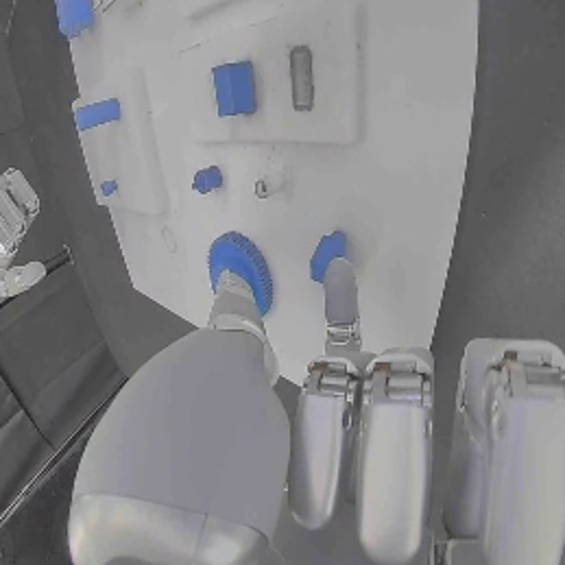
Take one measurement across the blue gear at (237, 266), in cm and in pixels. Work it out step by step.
Physical span: about 5.2 cm
Edges: (210, 252), (272, 284)
Span in the image = sqrt((272 - 210)^2 + (284 - 252)^2) = 70 px
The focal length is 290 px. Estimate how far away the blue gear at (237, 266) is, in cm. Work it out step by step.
Depth = focal length * physical span / span in the image = 290 * 5.2 / 70 = 21.5 cm
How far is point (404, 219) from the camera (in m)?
0.135
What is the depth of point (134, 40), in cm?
18.2
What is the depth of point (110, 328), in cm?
68.7
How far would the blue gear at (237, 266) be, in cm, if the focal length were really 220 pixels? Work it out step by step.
Depth = focal length * physical span / span in the image = 220 * 5.2 / 70 = 16.3 cm
